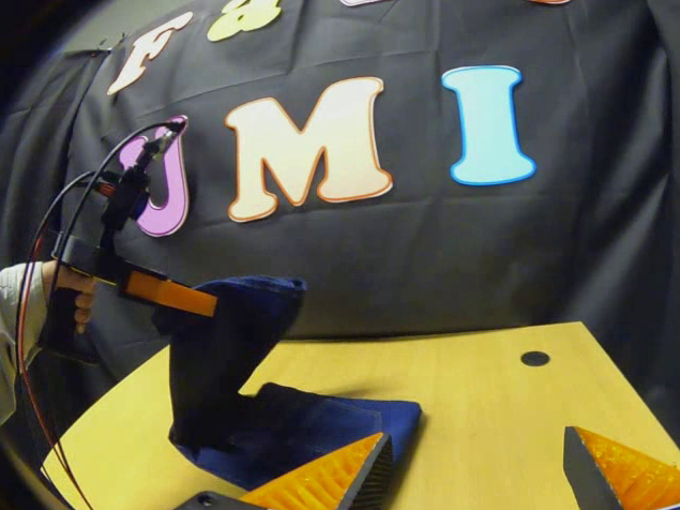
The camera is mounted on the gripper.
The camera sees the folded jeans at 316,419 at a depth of 44 centimeters.
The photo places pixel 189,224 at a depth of 76 centimeters.
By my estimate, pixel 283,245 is 71 centimeters from the camera.
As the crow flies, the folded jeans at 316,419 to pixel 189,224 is 56 centimeters.
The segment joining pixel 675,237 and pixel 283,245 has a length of 87 centimeters.
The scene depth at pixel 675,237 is 49 centimeters.
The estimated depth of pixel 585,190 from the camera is 53 centimeters.
